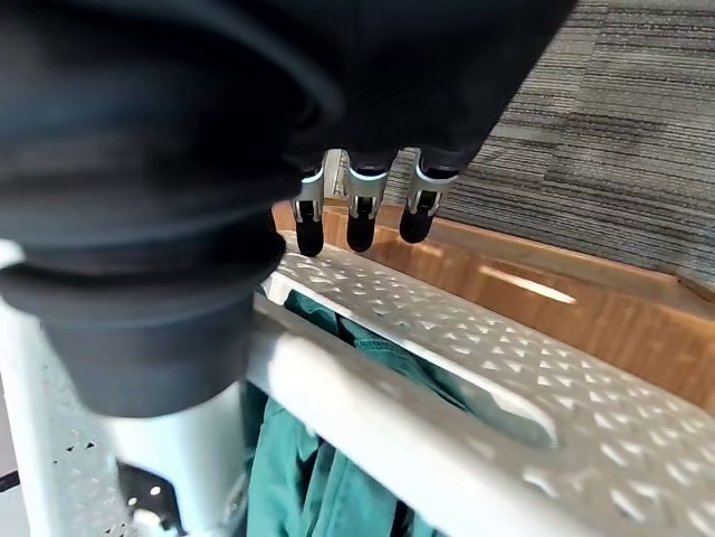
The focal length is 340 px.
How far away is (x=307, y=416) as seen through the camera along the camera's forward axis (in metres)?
0.081

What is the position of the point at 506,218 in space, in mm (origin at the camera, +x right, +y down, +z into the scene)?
(260, -105, 555)

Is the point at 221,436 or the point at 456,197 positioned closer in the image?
the point at 221,436

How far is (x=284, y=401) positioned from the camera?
0.085 meters

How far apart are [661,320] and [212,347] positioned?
218 mm

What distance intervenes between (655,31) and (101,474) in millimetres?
714

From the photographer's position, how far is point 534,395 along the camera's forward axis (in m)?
0.108

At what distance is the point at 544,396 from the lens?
110 millimetres

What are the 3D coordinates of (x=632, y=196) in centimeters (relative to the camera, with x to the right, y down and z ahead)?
(39.1, -11.9, 46.2)

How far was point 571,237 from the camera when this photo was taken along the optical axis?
1.671ft

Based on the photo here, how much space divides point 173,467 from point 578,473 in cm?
8.7

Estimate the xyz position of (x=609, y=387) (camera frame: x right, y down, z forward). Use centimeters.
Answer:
(9.5, 3.8, 12.3)

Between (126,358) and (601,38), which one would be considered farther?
(601,38)

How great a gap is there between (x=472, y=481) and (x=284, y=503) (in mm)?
115

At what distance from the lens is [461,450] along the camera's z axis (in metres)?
0.066

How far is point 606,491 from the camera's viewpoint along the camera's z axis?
0.071m

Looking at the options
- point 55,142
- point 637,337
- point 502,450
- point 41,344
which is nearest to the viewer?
point 55,142

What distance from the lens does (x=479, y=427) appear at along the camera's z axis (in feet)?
0.245

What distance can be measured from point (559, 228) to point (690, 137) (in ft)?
0.591

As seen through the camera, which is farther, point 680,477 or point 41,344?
point 41,344

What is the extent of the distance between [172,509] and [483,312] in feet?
0.491

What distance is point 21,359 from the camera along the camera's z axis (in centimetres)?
13.1

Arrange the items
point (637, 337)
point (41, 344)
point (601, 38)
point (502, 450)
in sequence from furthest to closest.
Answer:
point (601, 38) → point (637, 337) → point (41, 344) → point (502, 450)
